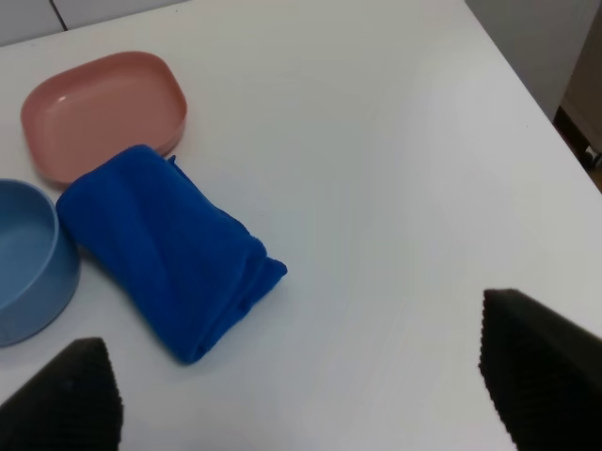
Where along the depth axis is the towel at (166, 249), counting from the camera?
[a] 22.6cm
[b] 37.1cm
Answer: [b]
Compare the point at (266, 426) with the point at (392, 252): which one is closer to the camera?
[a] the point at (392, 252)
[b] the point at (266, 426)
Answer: [b]
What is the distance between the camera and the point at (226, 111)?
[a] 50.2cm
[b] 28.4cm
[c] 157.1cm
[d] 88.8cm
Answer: [a]
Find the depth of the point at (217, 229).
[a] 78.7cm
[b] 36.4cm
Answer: [b]
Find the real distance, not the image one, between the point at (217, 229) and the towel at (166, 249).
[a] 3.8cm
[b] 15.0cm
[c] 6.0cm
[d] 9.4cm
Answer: [a]
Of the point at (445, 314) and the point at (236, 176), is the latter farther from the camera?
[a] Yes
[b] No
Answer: [a]
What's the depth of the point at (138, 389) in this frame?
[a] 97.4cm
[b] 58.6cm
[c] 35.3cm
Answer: [c]
